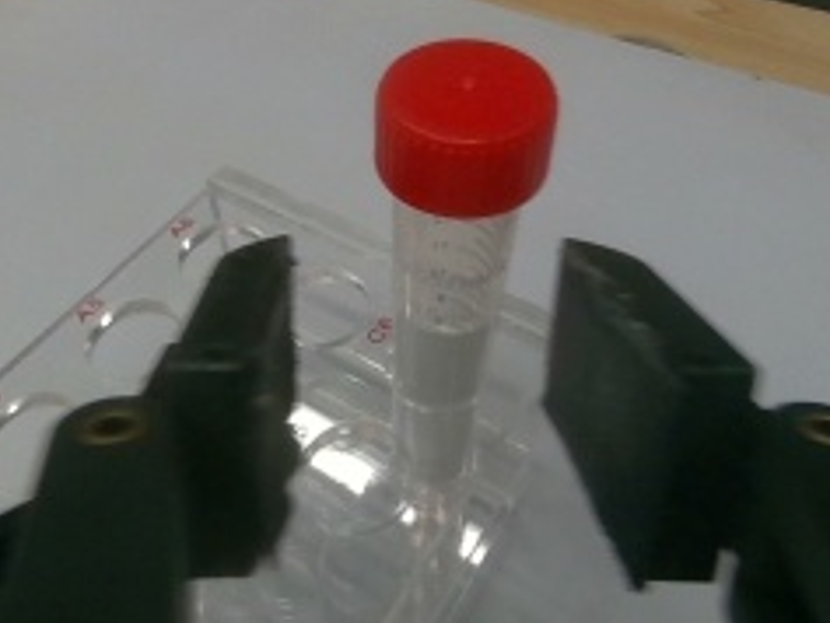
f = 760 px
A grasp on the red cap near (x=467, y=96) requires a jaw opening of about 1.9 cm.
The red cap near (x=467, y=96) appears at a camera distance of 8.4 cm.
